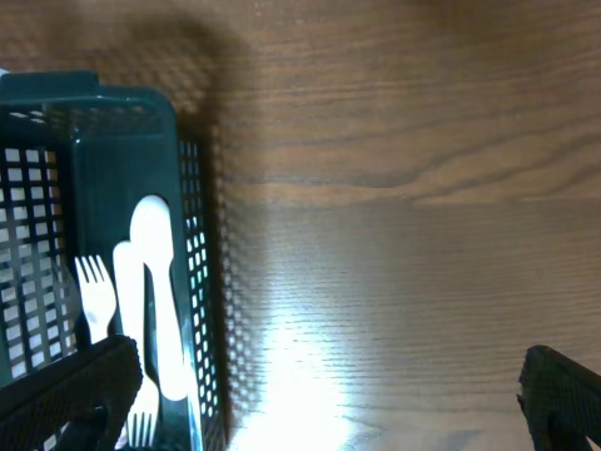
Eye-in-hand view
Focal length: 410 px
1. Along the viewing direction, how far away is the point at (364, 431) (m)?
0.322 meters
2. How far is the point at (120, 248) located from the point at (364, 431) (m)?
0.238 meters
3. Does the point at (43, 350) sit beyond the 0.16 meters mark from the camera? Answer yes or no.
yes
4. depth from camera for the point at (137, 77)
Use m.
0.306 meters
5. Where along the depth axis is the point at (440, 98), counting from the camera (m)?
0.284 meters
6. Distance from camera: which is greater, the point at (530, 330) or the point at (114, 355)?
the point at (530, 330)
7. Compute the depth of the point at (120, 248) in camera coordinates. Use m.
0.313 meters
